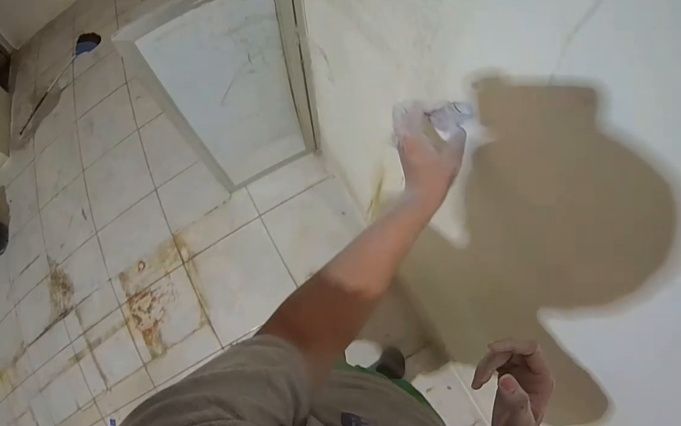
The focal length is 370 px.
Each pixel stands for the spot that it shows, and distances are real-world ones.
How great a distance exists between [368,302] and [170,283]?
1.243 meters

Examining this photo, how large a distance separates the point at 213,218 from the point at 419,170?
47.86 inches

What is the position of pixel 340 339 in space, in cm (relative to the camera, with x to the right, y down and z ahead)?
(-0.2, 14.5, 41.3)

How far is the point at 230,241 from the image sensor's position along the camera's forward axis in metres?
1.458

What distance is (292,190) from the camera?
1523mm

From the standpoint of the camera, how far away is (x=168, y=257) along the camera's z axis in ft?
4.702

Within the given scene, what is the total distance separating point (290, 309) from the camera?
40.9 centimetres

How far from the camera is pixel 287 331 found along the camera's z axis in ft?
1.305

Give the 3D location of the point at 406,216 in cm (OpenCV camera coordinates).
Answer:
(8.0, 0.4, 45.0)

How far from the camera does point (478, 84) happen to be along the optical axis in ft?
1.326

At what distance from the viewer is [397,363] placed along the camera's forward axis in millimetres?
1273

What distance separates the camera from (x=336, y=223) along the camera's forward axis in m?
1.479

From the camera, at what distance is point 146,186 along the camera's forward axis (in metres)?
1.542

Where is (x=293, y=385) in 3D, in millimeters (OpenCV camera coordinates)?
(-46, 152, 306)
